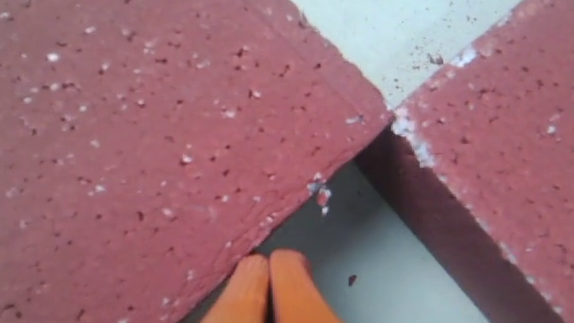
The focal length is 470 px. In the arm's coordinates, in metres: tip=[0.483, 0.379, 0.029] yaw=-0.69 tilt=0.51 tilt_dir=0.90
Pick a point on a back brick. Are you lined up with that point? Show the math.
Back brick: pixel (516, 162)
Where the gripper would land: (272, 287)
Offset right in the image ≈ 0.062 m
Offset up in the image ≈ 0.033 m
Image right, in the arm's axes = (cos(yaw), sin(yaw)) = (cos(-0.69), sin(-0.69)) = (0.771, -0.637)
Image up, in the arm's axes = (-sin(yaw), cos(yaw)) = (0.637, 0.771)
Move = offset right * image right + offset up * image up = 0.062 * (0.771, -0.637) + 0.033 * (0.637, 0.771) = (0.069, -0.014) m
Goal = tip + move = (0.483, 0.379) + (0.069, -0.014) = (0.552, 0.365) m
Length of the move = sqrt(0.069^2 + (-0.014)^2) = 0.070 m
Lined up (within 0.02 m)? 0.070 >= 0.02, so no
